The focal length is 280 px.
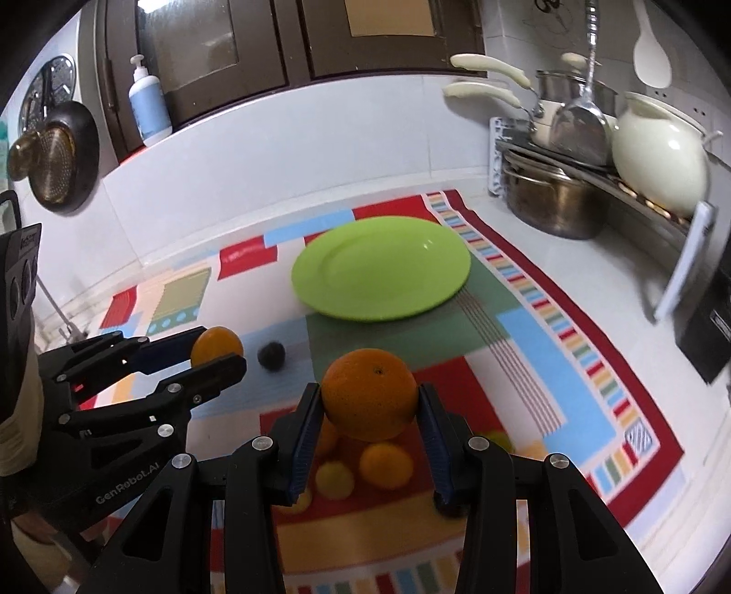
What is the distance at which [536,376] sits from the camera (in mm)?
212

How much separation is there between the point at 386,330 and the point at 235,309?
0.662 feet

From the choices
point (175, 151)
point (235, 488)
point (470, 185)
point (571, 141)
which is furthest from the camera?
point (470, 185)

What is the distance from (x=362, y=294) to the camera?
314 mm

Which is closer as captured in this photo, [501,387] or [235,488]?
[235,488]

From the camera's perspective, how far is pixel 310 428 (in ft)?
0.293

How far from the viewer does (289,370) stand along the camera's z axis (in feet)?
0.838

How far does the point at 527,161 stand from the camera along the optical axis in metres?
0.332

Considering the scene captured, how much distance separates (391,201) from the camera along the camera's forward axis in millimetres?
463

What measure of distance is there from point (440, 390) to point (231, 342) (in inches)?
6.39

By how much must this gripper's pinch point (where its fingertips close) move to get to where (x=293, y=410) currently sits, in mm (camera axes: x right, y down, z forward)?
(-64, 42, 86)

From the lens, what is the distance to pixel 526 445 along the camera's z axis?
17.2cm

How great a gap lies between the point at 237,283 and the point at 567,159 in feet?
1.692

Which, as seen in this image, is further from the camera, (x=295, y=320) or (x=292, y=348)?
(x=295, y=320)

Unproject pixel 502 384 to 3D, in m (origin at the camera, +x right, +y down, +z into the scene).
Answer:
(0.112, 0.060, 0.213)

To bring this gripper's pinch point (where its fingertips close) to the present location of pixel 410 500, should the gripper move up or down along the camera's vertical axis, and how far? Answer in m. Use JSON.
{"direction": "down", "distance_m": 0.090}

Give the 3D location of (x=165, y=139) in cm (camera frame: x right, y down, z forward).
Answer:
(-33.1, -28.3, 29.8)

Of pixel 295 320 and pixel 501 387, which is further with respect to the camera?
pixel 295 320

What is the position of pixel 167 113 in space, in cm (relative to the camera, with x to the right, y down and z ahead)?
(-34.5, -34.2, 29.0)

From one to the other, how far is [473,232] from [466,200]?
12.7cm

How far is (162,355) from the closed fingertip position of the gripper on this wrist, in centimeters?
12.6

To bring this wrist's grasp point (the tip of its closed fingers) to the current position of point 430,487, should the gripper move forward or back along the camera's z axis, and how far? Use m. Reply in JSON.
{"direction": "forward", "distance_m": 0.035}

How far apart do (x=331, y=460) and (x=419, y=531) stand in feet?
0.274

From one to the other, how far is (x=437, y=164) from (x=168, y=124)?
1.617ft

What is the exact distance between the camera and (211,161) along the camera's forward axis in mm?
353

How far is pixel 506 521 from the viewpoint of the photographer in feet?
0.144

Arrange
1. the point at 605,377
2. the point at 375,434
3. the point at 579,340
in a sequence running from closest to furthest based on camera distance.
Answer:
the point at 375,434, the point at 605,377, the point at 579,340
